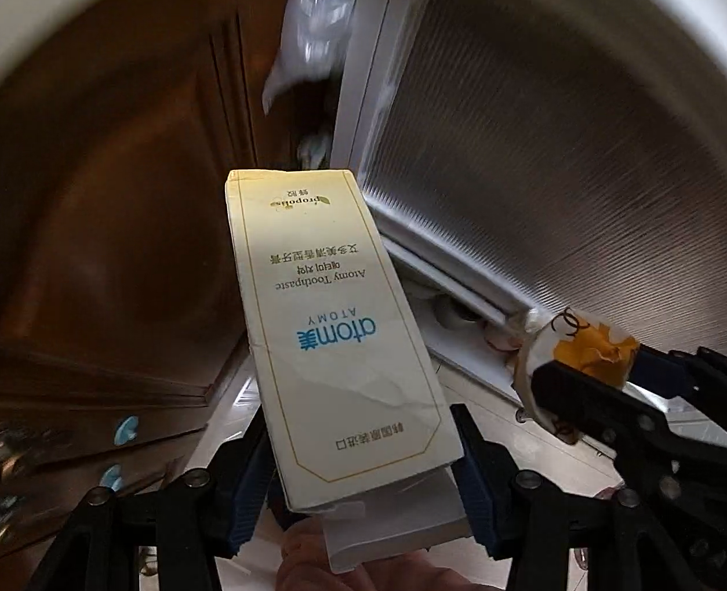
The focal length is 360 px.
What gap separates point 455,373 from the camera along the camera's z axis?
0.791m

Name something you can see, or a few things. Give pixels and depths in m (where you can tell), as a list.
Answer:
- dark brown panelled wooden door (86,228)
- cream Atomy toothpaste box (335,332): 0.096 m
- blurred clear plastic bag (312,25)

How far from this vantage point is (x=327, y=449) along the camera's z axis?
0.082 m

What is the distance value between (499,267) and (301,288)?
311 mm

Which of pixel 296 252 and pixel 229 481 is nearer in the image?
pixel 229 481

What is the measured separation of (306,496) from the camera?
0.254 feet

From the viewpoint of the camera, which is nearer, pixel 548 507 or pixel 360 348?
pixel 548 507

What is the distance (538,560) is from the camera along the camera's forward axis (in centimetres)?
4.7

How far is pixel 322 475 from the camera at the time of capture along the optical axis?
8.0 cm

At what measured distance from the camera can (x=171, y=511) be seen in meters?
0.059

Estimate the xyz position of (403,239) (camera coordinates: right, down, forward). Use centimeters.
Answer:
(4.5, -6.4, 40.6)

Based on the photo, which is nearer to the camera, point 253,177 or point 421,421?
point 421,421

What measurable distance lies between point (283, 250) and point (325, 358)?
0.035 m

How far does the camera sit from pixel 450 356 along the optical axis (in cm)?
72.2

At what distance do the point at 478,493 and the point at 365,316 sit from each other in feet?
0.183

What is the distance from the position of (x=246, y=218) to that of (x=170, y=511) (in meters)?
0.088

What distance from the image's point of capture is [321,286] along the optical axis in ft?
0.333

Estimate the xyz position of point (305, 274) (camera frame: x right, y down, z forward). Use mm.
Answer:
(-17, -6, 103)
